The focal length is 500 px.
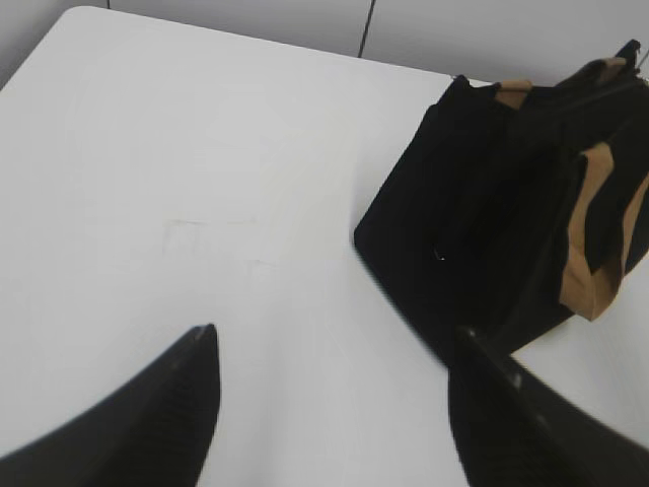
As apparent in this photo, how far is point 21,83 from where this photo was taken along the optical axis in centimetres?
54.4

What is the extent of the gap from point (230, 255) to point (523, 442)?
382 millimetres

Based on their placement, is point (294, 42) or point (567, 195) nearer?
point (567, 195)

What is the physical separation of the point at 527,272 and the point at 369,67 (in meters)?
0.45

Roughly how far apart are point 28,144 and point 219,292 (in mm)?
246

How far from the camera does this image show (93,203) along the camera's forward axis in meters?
0.45

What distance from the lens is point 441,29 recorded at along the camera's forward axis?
680 mm

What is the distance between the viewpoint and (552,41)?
668 millimetres

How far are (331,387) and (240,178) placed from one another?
233 millimetres

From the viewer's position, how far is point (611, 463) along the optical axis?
0.225 ft

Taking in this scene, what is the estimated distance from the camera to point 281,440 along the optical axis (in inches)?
13.69

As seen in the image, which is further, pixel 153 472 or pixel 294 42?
pixel 294 42

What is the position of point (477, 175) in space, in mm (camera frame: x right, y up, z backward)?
(101, 37, -339)

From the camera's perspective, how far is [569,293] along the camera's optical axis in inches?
14.25

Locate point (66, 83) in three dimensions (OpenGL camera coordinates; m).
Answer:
(-0.288, 0.160, -0.554)

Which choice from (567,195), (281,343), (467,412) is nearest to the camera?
(467,412)

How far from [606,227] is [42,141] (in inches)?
19.52

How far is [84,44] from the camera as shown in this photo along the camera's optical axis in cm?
61.4

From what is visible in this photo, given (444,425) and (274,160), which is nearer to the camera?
(444,425)

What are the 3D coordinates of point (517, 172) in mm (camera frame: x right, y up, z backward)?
(121, 36, -318)

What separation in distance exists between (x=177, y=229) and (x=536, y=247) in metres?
0.30

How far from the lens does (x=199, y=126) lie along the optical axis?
21.54 inches

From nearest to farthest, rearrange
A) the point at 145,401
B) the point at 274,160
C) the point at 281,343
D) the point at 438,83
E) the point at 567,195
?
the point at 145,401
the point at 567,195
the point at 281,343
the point at 274,160
the point at 438,83
